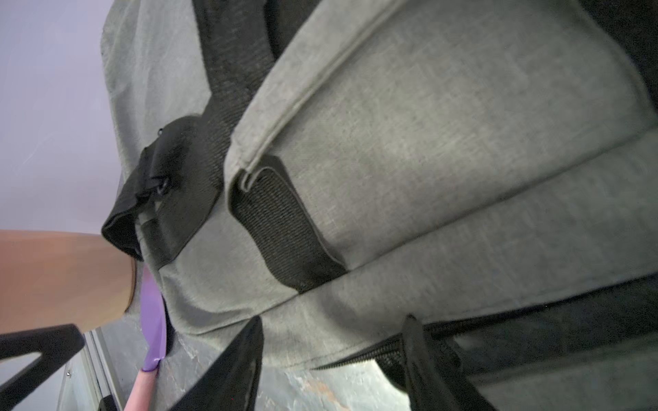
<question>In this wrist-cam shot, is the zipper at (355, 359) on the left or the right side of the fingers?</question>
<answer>right</answer>
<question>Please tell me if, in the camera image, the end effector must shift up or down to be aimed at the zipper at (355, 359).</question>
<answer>down</answer>
